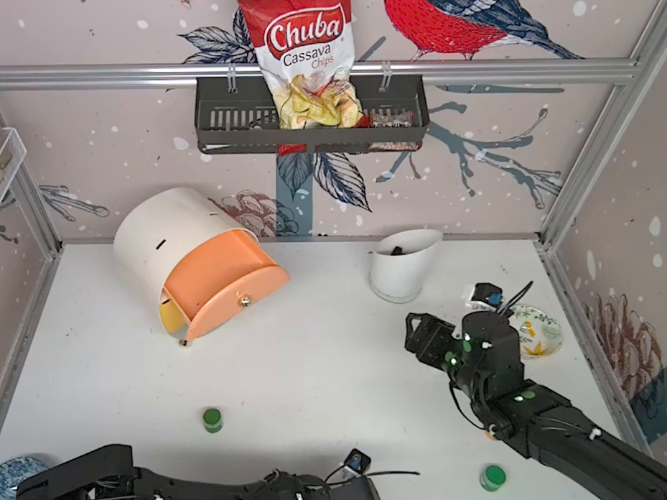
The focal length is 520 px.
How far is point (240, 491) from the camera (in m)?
0.543
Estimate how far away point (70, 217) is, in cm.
121.6
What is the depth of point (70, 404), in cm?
95.5
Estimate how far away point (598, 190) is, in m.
1.122
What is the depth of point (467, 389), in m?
0.698
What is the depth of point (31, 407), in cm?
95.9
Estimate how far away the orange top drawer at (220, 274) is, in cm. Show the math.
Edge pixels: (200, 239), (241, 309)
Physical span ≈ 13.8 cm
Apparent span = √((241 − 200)² + (309 − 239)²) = 81 px
Depth = focal length × physical span ÷ apparent span = 520 × 13.8 ÷ 81 = 88.6 cm
